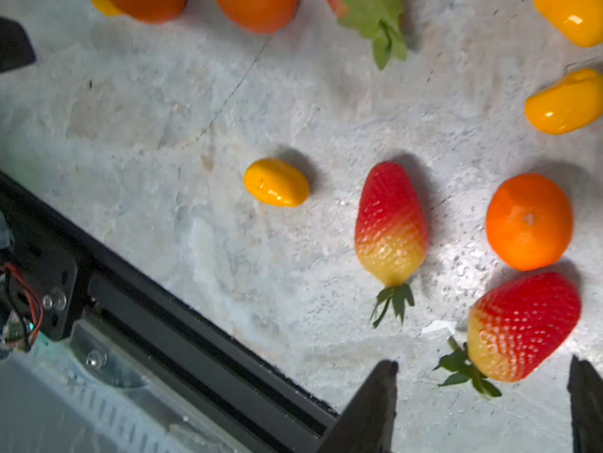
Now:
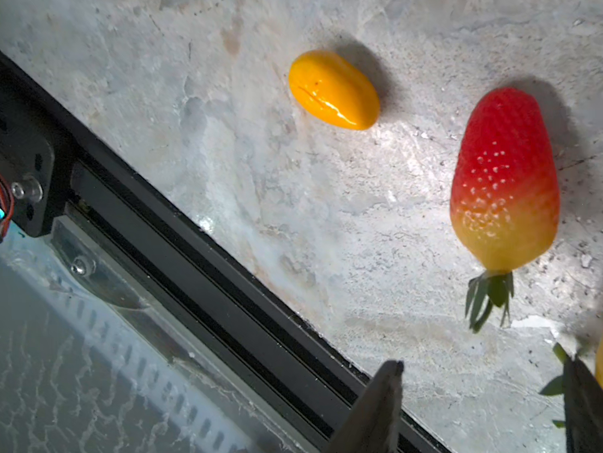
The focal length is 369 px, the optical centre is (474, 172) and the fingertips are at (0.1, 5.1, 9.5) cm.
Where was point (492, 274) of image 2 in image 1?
[387, 287]
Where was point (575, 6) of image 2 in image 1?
[420, 104]
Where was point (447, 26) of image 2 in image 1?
[347, 129]
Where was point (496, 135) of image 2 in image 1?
[374, 192]
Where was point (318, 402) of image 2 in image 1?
[290, 437]
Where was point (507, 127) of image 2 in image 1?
[381, 186]
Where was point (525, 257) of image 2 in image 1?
[406, 271]
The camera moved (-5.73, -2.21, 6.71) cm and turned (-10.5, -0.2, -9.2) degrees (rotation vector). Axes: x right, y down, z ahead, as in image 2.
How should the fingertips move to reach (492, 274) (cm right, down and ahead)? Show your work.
Same point in image 1: (387, 287)
Lens distortion: small
With the camera's turn undone = (387, 287) rotated by (10.5, 0.2, 9.2) degrees = (380, 202)
Disparity in x = 380 − 492 = -112 px
Pixels from centre = 380 − 474 = -94 px
Depth = (focal length × move right − pixels from centre × move ahead) / disparity = (369 × (-5.73) − (-94) × 6.71) / (-112) = (-2114.37 − (-630.74)) / (-112) = -1483.63 / (-112) = 13.2 cm
Right of the camera ≈ 0.7 cm
Down from the camera ≈ 3.4 cm
From the fingertips = (right, down, depth) − fingertips = (0.7, 3.4, 13.2) − (0.1, 5.1, 9.5) = (0.6, -1.7, 3.7) cm
Would closing now pinch that exact spot? no
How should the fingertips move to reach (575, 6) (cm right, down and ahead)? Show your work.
Same point in image 1: (420, 104)
Lens distortion: small
With the camera's turn undone = (420, 104) rotated by (10.5, 0.2, 9.2) degrees = (436, 23)
Disparity in x = 436 − 575 = -139 px
Pixels from centre = 436 − 474 = -38 px
Depth = (focal length × move right − pixels from centre × move ahead) / disparity = (369 × (-5.73) − (-38) × 6.71) / (-139) = (-2114.37 − (-254.98)) / (-139) = -1859.39 / (-139) = 13.4 cm
Right of the camera ≈ 3.7 cm
Down from the camera ≈ -5.6 cm
From the fingertips = (right, down, depth) − fingertips = (3.7, -5.6, 13.4) − (0.1, 5.1, 9.5) = (3.6, -10.7, 3.9) cm
Would closing now pinch that exact spot? no
